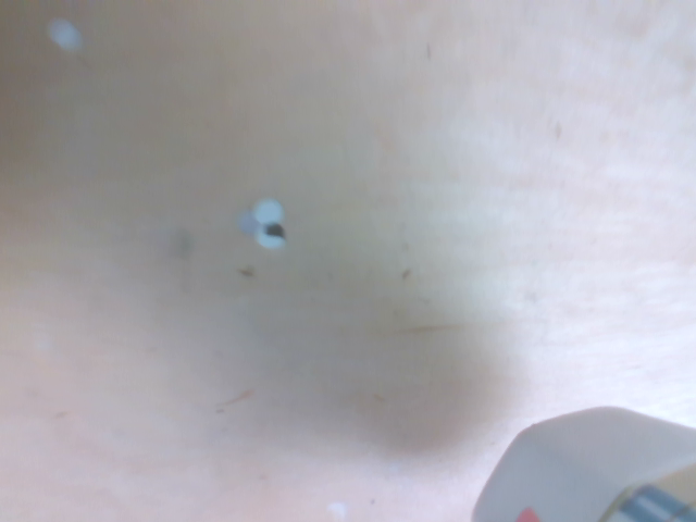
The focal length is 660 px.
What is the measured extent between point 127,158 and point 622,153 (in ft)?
0.41

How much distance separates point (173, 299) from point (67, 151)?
0.137ft

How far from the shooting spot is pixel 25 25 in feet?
0.47

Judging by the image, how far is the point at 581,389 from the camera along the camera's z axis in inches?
7.63

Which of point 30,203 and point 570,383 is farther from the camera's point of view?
point 570,383

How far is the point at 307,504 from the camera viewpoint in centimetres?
18.6

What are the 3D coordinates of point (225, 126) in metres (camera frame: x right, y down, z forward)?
(-0.029, -0.032, 0.155)

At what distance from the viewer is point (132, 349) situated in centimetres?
16.3

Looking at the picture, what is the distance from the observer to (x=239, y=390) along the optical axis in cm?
17.2

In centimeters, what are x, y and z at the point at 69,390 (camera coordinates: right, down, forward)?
(-6.7, 3.1, 16.0)

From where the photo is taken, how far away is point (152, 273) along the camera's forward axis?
0.16 meters

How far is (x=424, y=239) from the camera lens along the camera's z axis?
175mm

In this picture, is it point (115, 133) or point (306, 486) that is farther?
point (306, 486)

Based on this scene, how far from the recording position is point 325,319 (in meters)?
0.17

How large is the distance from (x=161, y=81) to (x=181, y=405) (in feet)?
0.26

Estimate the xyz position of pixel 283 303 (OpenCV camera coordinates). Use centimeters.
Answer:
(-1.7, 1.1, 16.9)

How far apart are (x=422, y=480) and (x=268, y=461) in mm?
46

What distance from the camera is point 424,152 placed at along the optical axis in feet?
0.55

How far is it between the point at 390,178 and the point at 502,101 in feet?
0.11

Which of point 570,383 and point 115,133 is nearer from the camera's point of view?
point 115,133
